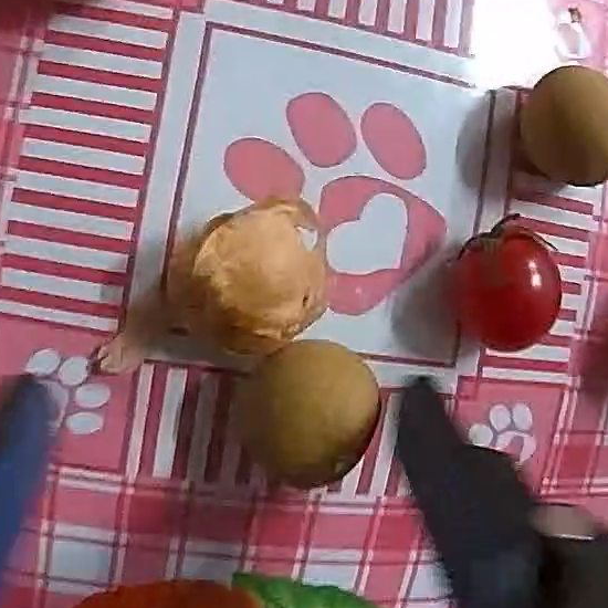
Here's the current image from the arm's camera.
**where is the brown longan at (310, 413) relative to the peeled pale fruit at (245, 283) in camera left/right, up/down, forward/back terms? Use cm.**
1.1 centimetres right; 2.3 centimetres down; 0.0 centimetres forward

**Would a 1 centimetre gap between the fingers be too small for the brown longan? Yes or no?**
yes

